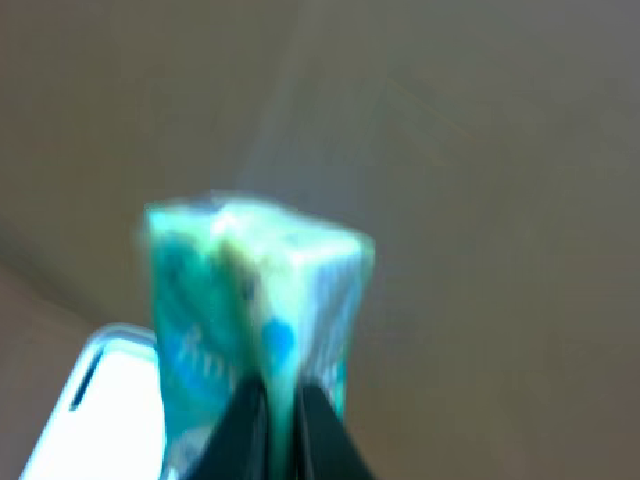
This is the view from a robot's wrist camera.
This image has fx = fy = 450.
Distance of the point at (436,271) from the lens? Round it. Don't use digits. Twenty-nine centimetres.
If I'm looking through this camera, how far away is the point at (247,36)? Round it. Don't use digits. Twenty-six centimetres.
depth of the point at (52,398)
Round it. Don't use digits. Thirty-five centimetres.
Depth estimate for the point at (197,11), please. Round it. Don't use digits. Twenty-six centimetres.
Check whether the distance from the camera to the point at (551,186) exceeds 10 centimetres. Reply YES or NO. YES.
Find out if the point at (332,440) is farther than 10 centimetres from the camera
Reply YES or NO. NO.
